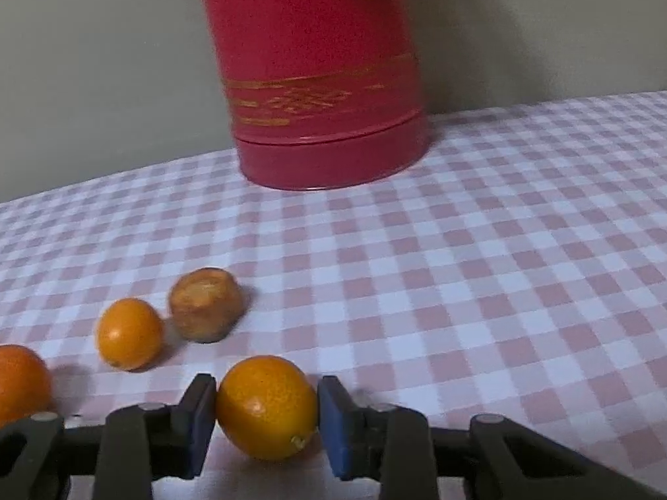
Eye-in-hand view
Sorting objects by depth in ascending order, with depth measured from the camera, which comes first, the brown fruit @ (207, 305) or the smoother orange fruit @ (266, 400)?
The smoother orange fruit
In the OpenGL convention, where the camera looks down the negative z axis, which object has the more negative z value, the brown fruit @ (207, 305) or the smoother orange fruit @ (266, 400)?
The brown fruit
